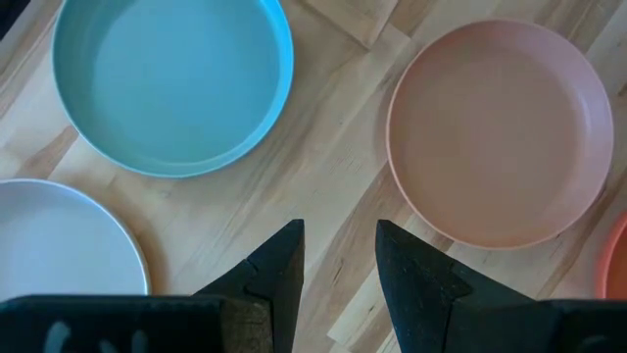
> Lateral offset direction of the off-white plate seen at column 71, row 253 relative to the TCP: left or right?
Looks like left.
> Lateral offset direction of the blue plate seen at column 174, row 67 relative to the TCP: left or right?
Looks like left.
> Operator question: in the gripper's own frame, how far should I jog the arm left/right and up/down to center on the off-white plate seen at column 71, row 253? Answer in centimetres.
Move the gripper 21.5 centimetres left and 9.3 centimetres down.
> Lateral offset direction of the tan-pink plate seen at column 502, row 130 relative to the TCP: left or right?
Looks like right.
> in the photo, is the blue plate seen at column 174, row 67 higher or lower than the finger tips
In the photo, the blue plate seen at column 174, row 67 appears higher than the finger tips.
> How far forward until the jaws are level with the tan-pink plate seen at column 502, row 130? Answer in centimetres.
17.4 centimetres in the pointing direction.
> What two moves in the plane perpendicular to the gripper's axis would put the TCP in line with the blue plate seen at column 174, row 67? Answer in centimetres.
The sideways and vertical offset from the gripper's axis to the blue plate seen at column 174, row 67 is 12.9 centimetres left and 5.4 centimetres up.
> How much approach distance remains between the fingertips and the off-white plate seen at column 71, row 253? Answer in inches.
The off-white plate seen at column 71, row 253: 5.1 inches.
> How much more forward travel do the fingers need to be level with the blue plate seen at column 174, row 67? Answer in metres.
About 0.183 metres, forward only.
